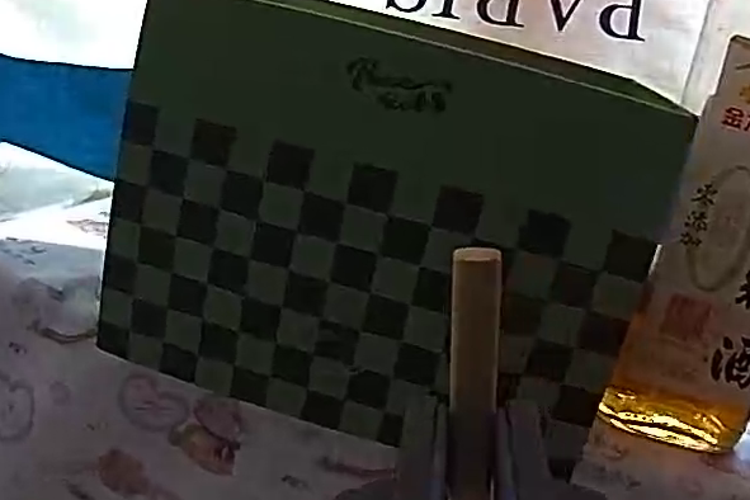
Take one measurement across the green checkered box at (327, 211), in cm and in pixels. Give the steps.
Physical size ~ 17.0 cm
Edges: (119, 153), (639, 298)
Size in the image = sqrt((639 - 119)**2 + (298 - 153)**2) = 540 px
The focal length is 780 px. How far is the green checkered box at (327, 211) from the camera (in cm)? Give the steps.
Depth = focal length * physical size / size in the image = 780 * 17.0 / 540 = 24.6 cm
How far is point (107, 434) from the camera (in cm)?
28.4
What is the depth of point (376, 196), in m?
0.230
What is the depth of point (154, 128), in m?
0.231
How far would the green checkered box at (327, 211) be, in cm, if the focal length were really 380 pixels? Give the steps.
Depth = focal length * physical size / size in the image = 380 * 17.0 / 540 = 12.0 cm
